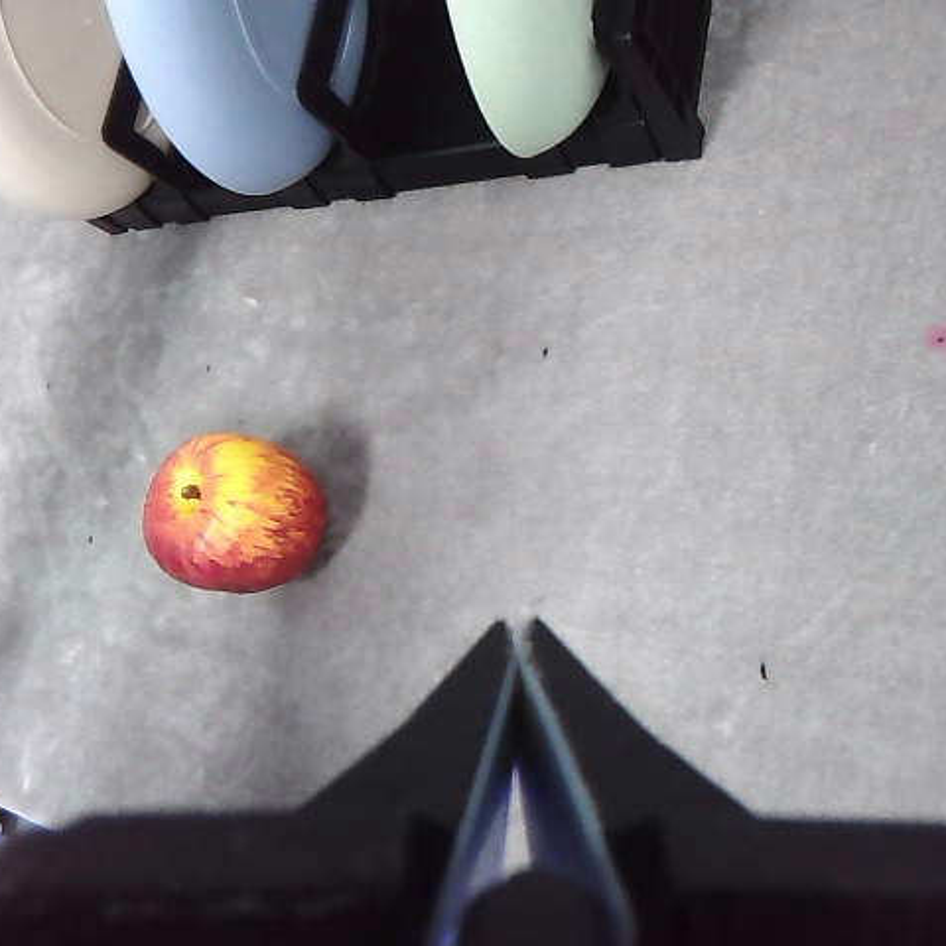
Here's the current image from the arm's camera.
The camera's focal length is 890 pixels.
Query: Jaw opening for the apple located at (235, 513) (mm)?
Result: 81 mm
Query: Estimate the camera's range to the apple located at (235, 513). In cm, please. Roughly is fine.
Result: 38 cm
